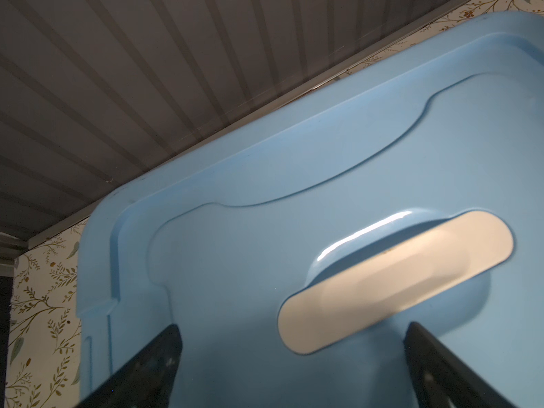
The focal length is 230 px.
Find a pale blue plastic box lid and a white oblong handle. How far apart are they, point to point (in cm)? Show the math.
Pale blue plastic box lid: at (318, 159), depth: about 14.1 cm
White oblong handle: at (395, 281), depth: about 10.6 cm
Offset in the image plane: about 6.6 cm
Depth offset = 14.1 - 10.6 = 3.5 cm
Straight-line distance = sqrt(offset in the image plane^2 + depth offset^2) = sqrt(6.6^2 + 3.5^2) = 7.5 cm
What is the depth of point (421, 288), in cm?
10.4
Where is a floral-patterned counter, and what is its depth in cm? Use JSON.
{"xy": [45, 302], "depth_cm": 34.2}
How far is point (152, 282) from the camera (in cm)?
13.1
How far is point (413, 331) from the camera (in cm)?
8.9
